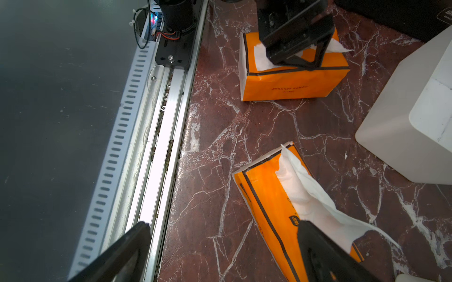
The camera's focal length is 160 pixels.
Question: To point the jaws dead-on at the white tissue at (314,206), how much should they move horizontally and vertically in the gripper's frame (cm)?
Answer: right: 10.6 and down: 5.9

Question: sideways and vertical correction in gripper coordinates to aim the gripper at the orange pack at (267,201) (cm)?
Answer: right: 5.5 and down: 6.6

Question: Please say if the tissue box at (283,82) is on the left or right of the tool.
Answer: right

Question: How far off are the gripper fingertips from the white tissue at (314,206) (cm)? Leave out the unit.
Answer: 13.9

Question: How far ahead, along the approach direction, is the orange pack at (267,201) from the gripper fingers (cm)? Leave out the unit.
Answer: 8.2

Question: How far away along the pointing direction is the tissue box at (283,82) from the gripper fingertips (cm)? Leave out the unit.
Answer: 20.5

